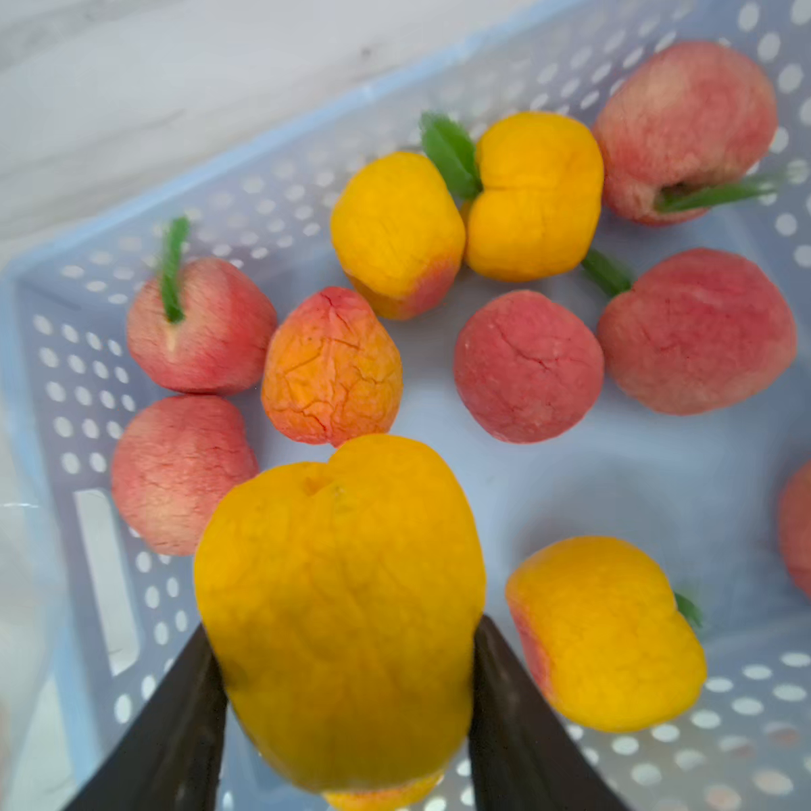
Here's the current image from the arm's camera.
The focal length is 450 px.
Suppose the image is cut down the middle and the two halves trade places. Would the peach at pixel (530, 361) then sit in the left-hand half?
yes

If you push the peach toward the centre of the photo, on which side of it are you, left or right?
right

